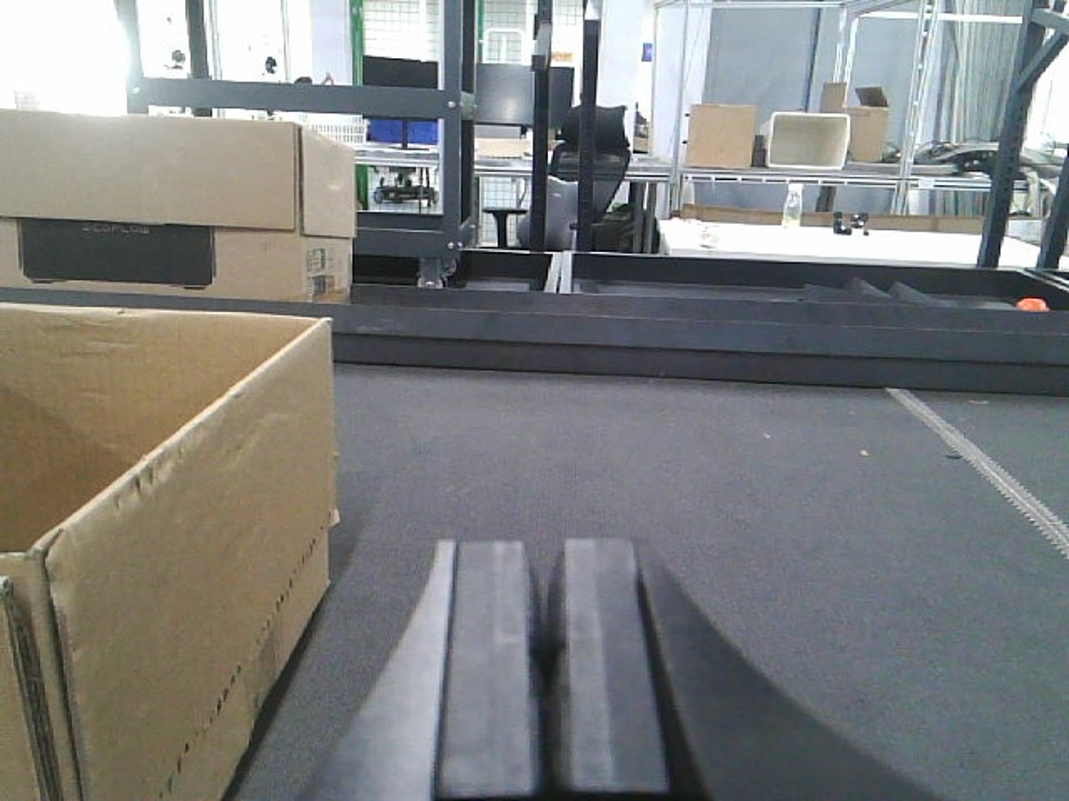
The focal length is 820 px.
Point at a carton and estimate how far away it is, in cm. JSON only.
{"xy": [121, 204], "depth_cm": 104.8}
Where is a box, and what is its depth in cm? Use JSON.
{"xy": [169, 513], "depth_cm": 32.3}
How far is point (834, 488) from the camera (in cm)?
76.0
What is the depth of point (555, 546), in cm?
64.3
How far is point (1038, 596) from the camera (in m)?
0.604
